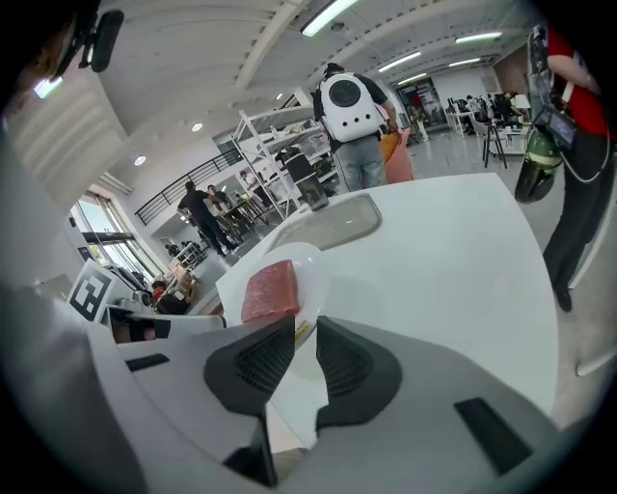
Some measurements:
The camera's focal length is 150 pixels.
- pixel (181,287) minus the meat @ (271,290) depth (m): 1.93
- distance camera to pixel (250,231) (m): 3.55
- range the meat @ (271,290) to pixel (300,153) (m): 0.50
- depth order pixel (185,255) vs pixel (300,153) - farther: pixel (185,255)
- pixel (269,122) behind pixel (347,293) (depth) (m): 1.59
- distance from pixel (262,233) to pixel (347,293) (m): 2.92
